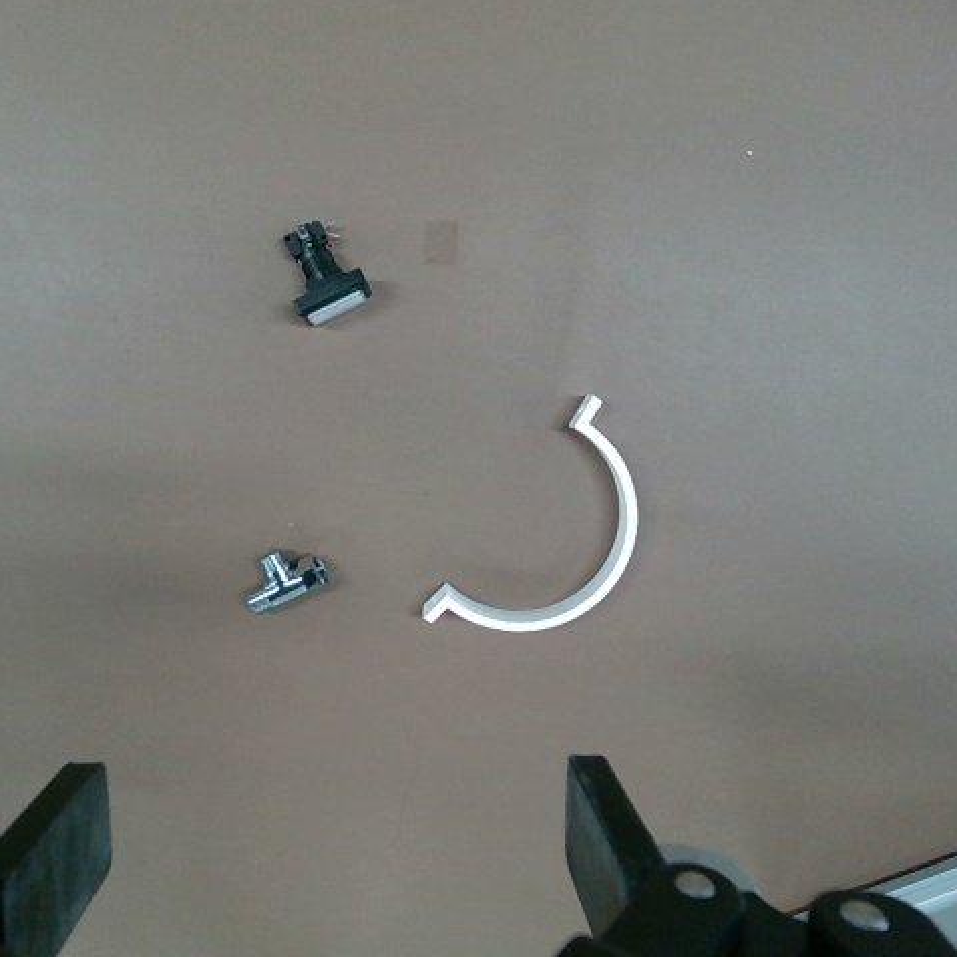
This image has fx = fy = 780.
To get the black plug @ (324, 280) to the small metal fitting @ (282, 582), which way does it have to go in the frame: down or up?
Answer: down
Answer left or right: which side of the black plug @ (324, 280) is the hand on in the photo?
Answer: right
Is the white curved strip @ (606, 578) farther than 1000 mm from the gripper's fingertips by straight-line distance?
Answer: no
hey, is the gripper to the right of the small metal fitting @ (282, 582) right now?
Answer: yes
